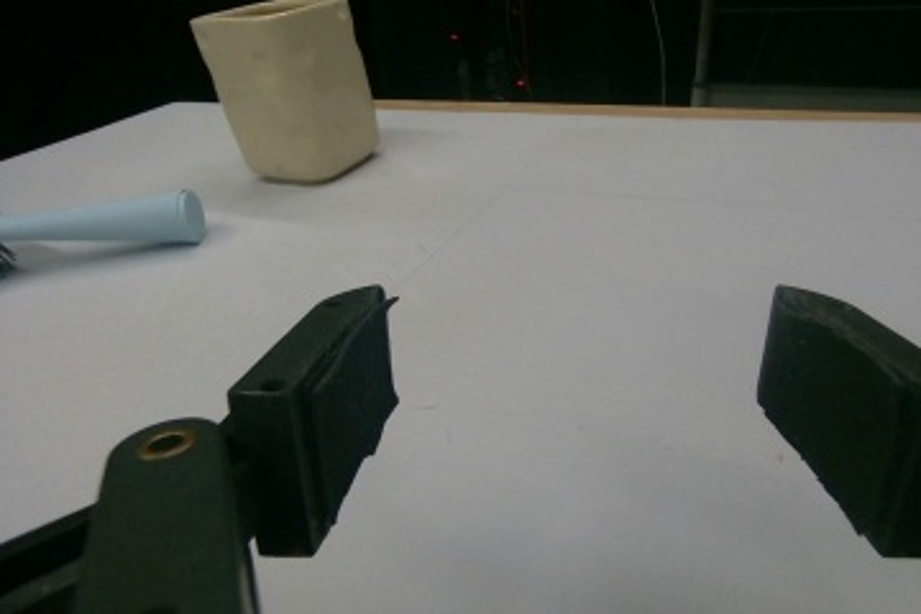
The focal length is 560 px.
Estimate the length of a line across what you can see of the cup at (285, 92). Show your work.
Physical size: about 9.6 cm
Endpoints: (223, 109), (364, 71)
Apparent size = sqrt((364 - 223)^2 + (109 - 71)^2) = 146 px
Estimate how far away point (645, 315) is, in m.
0.230
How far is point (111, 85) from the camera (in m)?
1.105
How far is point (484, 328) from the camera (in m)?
0.233
